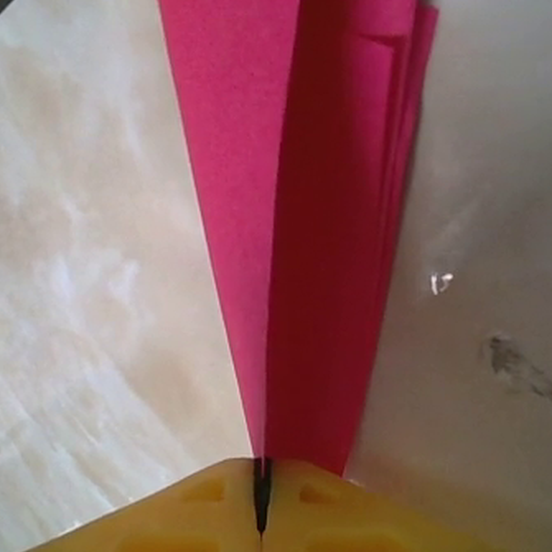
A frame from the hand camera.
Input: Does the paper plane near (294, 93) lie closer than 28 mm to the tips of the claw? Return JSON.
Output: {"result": false}
